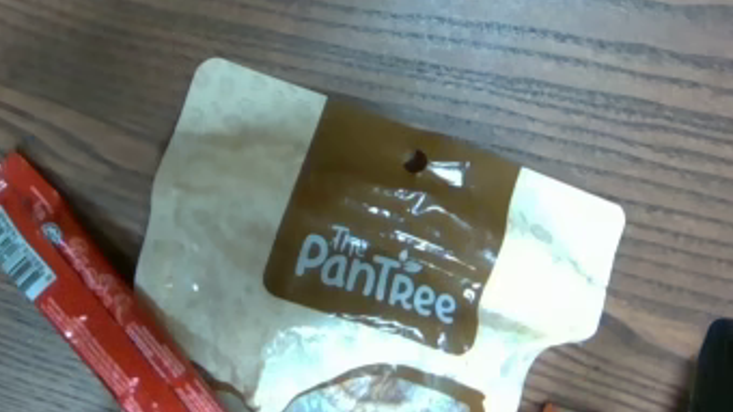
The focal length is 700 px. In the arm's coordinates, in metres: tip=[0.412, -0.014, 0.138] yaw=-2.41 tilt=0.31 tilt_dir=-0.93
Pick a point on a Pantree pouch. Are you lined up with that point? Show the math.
Pantree pouch: at (369, 264)
Going straight down, the gripper lands at: (298, 159)
Gap right in the image ≈ 0.022 m
Gap up in the image ≈ -0.031 m
Image right, in the arm's axes = (cos(yaw), sin(yaw)) = (cos(-2.41), sin(-2.41)) = (-0.744, -0.668)
Image up, in the arm's axes = (-sin(yaw), cos(yaw)) = (0.668, -0.744)
Move = gap right × image right + gap up × image up = 0.022 × (-0.744, -0.668) + (-0.031) × (0.668, -0.744) = (-0.037, 0.008) m
New position = tip + move = (0.412, -0.014) + (-0.037, 0.008) = (0.375, -0.006) m
Length of the move = √((-0.037)² + 0.008²) = 0.038 m
Lined up (within 0.02 m)? 0.038 ≥ 0.02, so no
